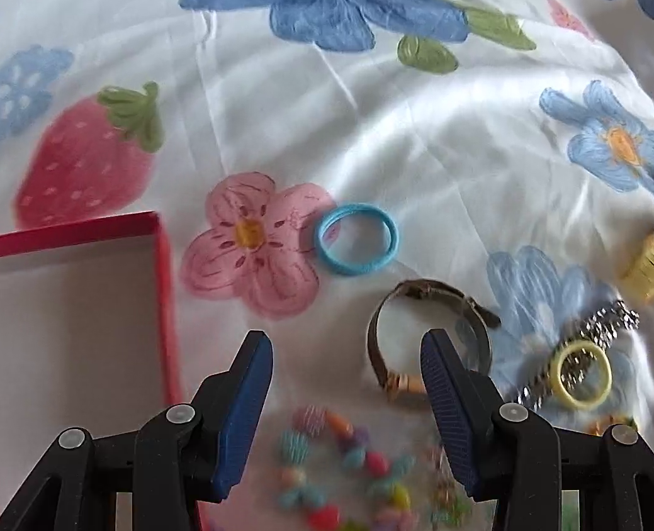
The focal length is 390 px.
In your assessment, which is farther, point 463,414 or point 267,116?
point 267,116

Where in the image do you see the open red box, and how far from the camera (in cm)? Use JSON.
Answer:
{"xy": [26, 313], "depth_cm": 14.3}

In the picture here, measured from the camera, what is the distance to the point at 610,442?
6.0 cm

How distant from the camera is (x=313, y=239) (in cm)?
18.8

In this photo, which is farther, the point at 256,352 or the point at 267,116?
the point at 267,116

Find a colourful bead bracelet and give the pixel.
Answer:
(346, 477)

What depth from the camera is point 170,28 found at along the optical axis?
0.249m

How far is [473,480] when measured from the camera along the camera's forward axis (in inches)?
2.51

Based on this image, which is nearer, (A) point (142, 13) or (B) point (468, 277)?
(B) point (468, 277)

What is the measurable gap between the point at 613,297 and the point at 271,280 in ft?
0.645

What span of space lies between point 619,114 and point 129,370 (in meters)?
0.422

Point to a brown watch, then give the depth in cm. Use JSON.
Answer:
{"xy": [376, 340], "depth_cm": 16.7}

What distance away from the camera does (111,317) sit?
150 mm

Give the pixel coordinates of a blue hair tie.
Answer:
(357, 239)

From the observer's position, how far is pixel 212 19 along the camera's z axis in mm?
258

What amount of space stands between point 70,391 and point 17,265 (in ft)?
0.233

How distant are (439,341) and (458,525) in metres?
0.096

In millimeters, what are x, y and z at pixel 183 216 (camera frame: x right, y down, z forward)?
(-76, -25, 193)

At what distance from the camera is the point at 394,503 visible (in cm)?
13.4

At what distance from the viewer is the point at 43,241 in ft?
0.462

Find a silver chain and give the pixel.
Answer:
[601, 323]

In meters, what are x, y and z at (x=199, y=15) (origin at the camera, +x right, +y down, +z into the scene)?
(-0.109, -0.203, 0.259)

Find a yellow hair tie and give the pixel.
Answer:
[583, 372]
